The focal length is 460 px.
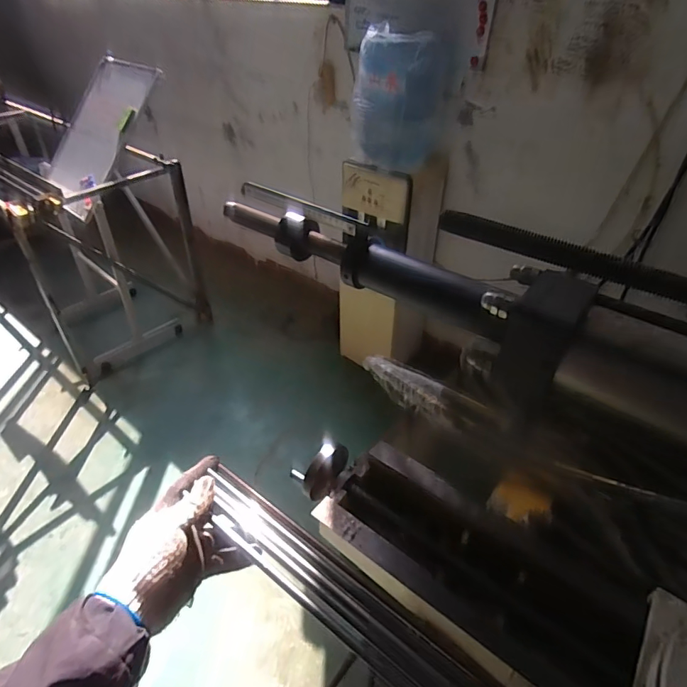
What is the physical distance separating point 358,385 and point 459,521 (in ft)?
3.50

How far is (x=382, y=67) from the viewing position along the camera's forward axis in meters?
1.51

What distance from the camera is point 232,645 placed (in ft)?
4.32

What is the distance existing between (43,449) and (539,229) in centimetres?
217.4

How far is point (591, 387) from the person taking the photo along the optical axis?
46.5cm

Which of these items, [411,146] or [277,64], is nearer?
[411,146]

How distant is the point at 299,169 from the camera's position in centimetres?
219.9

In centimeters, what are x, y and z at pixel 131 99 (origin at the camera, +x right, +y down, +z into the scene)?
(-90.4, -104.0, 194.1)

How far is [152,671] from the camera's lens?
1247 mm

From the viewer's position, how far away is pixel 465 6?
151.7cm

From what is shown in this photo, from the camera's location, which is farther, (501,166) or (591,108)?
(501,166)

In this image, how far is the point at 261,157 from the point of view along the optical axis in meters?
2.34

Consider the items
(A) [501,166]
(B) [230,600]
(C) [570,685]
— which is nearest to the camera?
(C) [570,685]

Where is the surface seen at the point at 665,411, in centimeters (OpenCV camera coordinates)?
(31.1, 6.6, 44.0)

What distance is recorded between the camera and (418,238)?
6.070 feet

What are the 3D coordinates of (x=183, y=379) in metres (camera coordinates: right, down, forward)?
(-0.765, 0.171, 2.175)

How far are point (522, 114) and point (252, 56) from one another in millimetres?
1334

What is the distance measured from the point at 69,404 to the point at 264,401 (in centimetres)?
87.8

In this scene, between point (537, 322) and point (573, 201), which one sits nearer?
point (537, 322)

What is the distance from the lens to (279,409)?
6.734 ft

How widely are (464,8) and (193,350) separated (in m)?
1.84

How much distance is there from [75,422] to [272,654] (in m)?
1.30

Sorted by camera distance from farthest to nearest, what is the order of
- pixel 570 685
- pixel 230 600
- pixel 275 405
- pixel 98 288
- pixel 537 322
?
1. pixel 98 288
2. pixel 275 405
3. pixel 230 600
4. pixel 570 685
5. pixel 537 322
